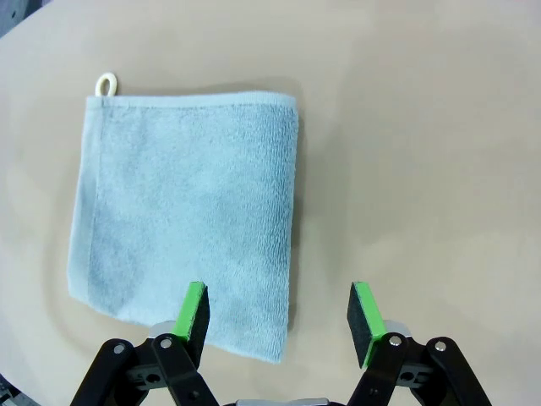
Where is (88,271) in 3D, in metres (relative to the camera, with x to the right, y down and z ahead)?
(-0.141, 0.047, 0.203)

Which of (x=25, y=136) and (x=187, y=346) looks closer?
(x=187, y=346)

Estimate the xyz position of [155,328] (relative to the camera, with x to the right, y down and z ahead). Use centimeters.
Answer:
(-4.5, 4.6, 10.6)

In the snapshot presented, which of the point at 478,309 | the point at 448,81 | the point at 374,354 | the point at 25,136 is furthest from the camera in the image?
the point at 25,136

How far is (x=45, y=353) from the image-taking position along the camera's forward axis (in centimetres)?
31.5

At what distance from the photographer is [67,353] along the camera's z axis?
0.295 metres

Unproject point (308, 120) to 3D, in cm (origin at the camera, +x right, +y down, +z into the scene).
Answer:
(2.3, -5.7, 18.8)

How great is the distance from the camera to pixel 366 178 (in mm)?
187

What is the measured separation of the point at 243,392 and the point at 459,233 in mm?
219

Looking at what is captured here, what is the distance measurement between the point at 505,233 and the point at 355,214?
0.114 meters

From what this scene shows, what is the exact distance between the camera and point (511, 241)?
170 mm

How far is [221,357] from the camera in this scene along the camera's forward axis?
23.7cm

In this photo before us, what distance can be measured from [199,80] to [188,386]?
189 millimetres

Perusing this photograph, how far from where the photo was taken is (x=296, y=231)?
0.203 m

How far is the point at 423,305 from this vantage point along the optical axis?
0.193 meters

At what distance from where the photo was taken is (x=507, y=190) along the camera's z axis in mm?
166

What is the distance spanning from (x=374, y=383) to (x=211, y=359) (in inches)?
7.92

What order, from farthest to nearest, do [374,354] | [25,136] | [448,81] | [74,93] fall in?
[25,136], [74,93], [448,81], [374,354]

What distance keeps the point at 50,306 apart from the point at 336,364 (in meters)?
0.322

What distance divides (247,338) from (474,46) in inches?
9.97

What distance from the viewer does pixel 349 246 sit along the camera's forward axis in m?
0.197

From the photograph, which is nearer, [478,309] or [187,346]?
[187,346]

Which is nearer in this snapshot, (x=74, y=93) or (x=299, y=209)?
(x=299, y=209)
